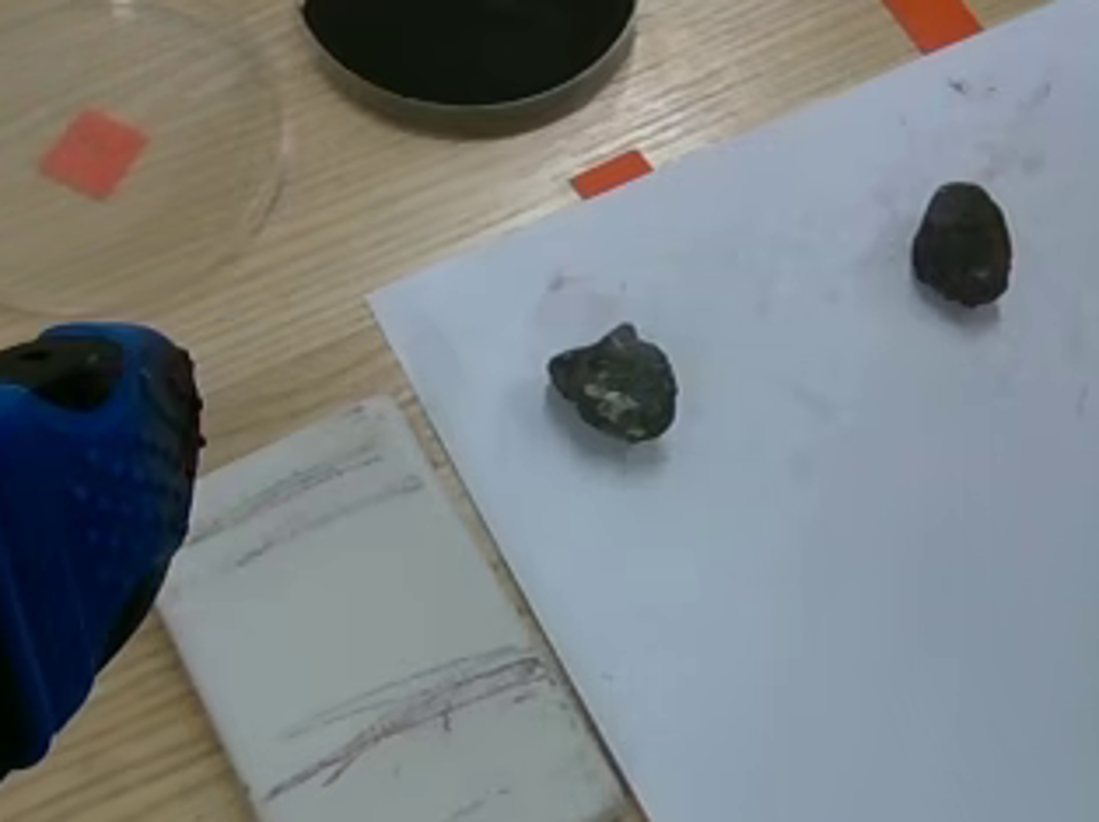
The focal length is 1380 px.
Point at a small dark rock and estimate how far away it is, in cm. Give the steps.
Position in the image: (614, 379)
Opposite edges: (585, 347), (667, 429)
Size in the image = √((667 − 585)² + (429 − 347)²) = 116 px
True size ≈ 2.5 cm
Distance = focal length × true size / size in the image = 1380 × 2.5 / 116 = 29.7 cm
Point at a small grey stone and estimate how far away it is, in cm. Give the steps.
Position in the image: (964, 253)
Opposite edges: (960, 183), (960, 302)
Size in the image = 302 − 183 = 119 px
True size ≈ 2.8 cm
Distance = focal length × true size / size in the image = 1380 × 2.8 / 119 = 32.5 cm
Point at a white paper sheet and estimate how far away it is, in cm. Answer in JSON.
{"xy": [964, 659], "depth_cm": 29.4}
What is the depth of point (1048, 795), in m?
0.28
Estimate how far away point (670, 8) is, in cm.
36.4
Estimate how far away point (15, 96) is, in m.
0.34
